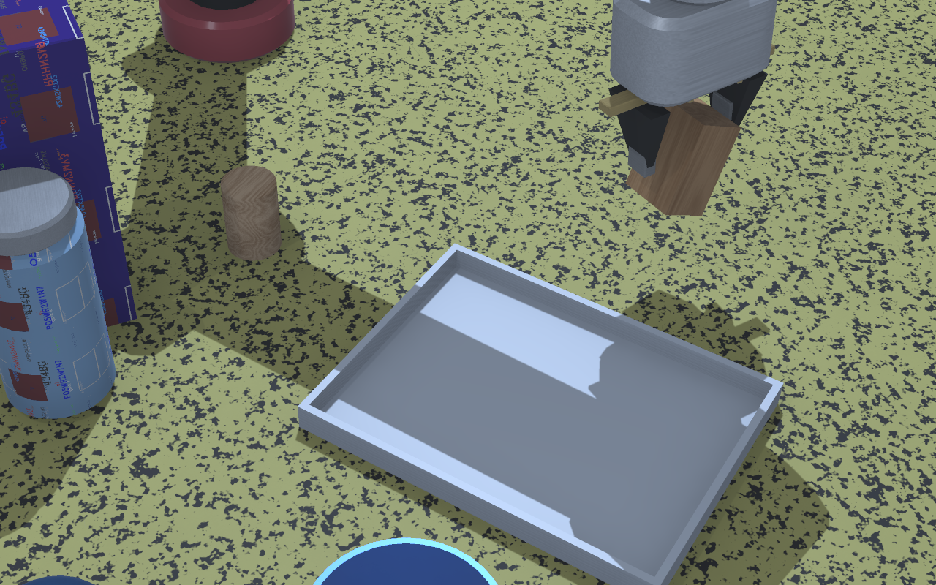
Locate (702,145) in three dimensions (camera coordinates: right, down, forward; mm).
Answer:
(132, -82, 767)

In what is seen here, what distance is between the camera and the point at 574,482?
728mm

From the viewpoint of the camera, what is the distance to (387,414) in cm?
76.0

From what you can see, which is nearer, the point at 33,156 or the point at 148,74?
the point at 33,156

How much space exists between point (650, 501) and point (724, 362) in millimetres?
104

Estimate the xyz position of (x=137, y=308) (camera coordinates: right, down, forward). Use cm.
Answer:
(-19.9, 1.0, 81.9)

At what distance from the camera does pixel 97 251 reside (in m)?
0.768

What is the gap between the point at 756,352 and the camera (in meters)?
0.808

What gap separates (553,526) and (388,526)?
0.280 feet

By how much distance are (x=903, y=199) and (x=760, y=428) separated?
0.250m

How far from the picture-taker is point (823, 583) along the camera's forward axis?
2.262 feet

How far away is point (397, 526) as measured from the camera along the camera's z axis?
0.707 m

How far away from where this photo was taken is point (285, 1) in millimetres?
1016

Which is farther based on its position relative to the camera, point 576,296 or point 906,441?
point 576,296

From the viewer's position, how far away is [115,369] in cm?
77.2

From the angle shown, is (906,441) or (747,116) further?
(747,116)

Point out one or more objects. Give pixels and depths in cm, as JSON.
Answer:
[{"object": "block", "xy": [687, 159], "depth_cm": 76.8}, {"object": "jar", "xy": [49, 300], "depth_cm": 69.0}]

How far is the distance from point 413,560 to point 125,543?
0.171m
